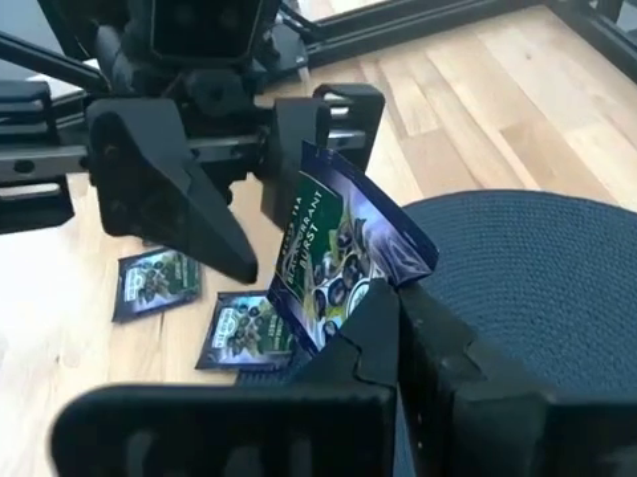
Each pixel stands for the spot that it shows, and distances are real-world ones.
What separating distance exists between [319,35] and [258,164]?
385 millimetres

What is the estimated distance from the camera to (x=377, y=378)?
61mm

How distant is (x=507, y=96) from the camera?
43.0cm

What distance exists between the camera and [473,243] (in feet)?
1.10

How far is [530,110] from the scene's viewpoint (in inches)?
16.14

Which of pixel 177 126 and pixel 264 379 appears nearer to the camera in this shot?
pixel 177 126

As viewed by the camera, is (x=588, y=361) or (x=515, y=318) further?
(x=515, y=318)

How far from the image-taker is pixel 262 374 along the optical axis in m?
0.31

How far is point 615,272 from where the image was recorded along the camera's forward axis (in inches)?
11.55

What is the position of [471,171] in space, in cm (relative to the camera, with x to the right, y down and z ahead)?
(13.9, -6.1, 38.1)

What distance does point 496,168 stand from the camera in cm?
37.6

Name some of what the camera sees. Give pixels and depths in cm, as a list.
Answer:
- dark navy tea sachet [333,259]: 13.1 cm

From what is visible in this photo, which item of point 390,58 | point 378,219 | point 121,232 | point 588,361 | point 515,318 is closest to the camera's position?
point 378,219

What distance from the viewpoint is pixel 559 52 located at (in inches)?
17.88

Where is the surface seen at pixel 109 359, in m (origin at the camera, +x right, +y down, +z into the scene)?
(-0.163, 0.095, 0.352)

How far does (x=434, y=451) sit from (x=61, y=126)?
0.19 metres

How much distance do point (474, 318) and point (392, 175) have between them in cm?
16.0

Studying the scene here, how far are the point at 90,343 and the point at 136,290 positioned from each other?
2.09 inches
